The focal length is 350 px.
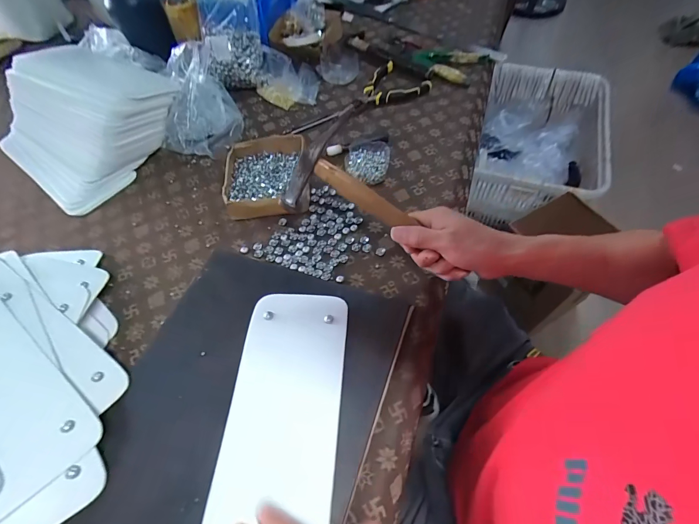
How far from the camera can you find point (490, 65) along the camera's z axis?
2.400 ft

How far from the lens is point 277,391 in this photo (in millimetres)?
416

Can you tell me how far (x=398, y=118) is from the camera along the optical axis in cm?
64.9

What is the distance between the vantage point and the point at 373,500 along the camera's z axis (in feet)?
1.140

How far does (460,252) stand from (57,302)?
49.3 cm

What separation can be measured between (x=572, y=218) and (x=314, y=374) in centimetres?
95.4

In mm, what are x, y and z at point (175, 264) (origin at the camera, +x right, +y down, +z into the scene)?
(-253, 4, 510)

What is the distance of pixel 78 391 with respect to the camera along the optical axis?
38.6 centimetres

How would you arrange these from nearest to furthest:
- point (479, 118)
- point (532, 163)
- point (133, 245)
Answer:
1. point (133, 245)
2. point (479, 118)
3. point (532, 163)

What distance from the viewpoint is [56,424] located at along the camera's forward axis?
0.360m

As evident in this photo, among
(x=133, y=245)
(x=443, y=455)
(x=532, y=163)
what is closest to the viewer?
(x=443, y=455)

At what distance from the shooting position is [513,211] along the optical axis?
4.157ft

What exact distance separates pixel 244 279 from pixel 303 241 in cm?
10.0

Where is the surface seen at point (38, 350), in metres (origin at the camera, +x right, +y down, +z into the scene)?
(-0.353, 0.100, 0.398)

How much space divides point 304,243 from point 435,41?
63.9 centimetres

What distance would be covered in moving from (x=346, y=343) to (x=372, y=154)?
317 mm

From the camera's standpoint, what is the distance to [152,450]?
0.372 metres

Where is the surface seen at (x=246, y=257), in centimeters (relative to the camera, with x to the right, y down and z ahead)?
(-14.8, -0.7, 50.5)

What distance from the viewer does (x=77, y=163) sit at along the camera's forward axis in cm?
58.1

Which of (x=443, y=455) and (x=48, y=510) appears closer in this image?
(x=48, y=510)

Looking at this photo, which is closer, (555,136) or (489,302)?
(489,302)

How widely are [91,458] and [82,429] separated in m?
0.030

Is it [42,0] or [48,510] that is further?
[42,0]
